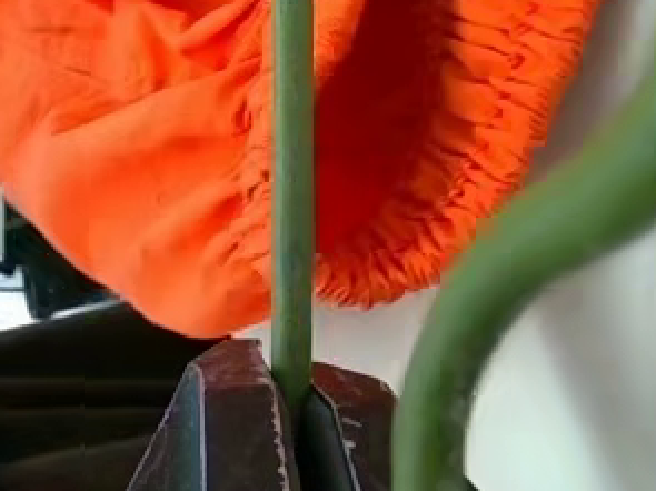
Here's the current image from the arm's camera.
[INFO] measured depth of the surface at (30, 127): 0.263m
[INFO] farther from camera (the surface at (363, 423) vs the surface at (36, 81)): the surface at (36, 81)
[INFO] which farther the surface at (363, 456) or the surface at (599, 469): the surface at (599, 469)
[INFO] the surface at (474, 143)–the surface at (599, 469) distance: 0.049m
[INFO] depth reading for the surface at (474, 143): 0.128m
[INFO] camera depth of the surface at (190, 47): 0.190m
